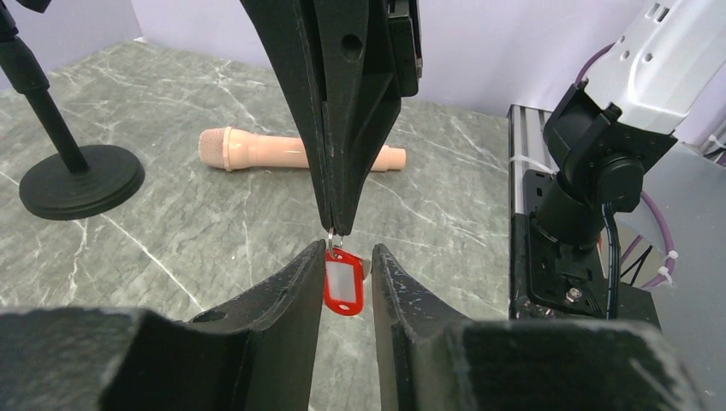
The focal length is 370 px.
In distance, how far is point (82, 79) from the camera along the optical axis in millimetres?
559

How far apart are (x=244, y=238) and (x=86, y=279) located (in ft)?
0.44

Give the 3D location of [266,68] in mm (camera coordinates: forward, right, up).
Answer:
(638, -165, 242)

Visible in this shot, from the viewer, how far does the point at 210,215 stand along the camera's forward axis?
14.82 inches

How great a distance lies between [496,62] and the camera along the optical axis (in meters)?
0.57

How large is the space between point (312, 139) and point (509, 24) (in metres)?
0.51

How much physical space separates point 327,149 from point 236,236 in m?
0.23

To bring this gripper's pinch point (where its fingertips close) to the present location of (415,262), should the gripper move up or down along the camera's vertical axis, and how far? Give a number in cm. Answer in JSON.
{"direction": "down", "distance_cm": 3.5}

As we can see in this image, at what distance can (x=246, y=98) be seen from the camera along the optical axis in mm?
556

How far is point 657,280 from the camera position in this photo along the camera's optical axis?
353mm

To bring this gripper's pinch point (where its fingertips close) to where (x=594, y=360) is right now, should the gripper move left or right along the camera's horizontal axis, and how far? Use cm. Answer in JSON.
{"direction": "right", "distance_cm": 2.6}

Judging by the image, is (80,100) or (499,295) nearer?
(499,295)

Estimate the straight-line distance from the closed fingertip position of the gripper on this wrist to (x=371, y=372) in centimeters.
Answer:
16.4

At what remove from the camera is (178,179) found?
411 mm

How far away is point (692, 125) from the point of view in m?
0.54

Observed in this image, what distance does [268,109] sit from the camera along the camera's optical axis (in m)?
0.54

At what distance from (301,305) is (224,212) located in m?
0.31

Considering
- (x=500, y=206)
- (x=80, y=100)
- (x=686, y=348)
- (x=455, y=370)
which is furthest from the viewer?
(x=80, y=100)

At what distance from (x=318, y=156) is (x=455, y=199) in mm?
296

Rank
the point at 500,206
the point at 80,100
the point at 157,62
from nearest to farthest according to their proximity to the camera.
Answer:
the point at 500,206, the point at 80,100, the point at 157,62

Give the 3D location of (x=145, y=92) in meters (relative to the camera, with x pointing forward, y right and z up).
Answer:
(0.544, -0.323, 0.171)

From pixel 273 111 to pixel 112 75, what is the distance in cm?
27.4

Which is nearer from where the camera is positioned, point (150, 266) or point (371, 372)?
point (371, 372)

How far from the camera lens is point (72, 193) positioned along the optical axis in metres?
0.36

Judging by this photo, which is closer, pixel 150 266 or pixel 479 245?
pixel 150 266

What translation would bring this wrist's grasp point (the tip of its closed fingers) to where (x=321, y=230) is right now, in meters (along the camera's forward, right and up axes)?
(0.224, -0.035, -0.006)

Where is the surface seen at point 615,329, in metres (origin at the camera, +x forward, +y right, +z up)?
(0.033, 0.023, -0.011)
